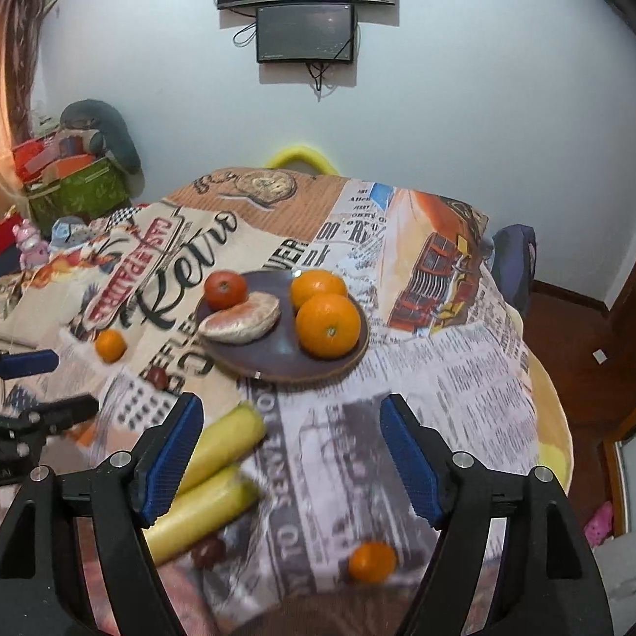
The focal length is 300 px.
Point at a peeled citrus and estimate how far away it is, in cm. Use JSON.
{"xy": [241, 318], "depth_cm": 31.0}
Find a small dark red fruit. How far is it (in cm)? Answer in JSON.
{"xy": [207, 551], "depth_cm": 16.6}
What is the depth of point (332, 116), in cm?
105.9
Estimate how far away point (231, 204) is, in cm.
53.0
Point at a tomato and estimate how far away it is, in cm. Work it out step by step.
Pixel: (225, 290)
Opposite edges: (204, 293), (247, 285)
Size in the image = sqrt((247 - 204)**2 + (293 - 285)**2) = 44 px
Real size ~ 4.9 cm
Depth = focal length * real size / size in the image = 300 * 4.9 / 44 = 33.4 cm
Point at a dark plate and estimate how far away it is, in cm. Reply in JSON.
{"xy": [278, 362], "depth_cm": 29.6}
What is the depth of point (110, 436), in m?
0.230
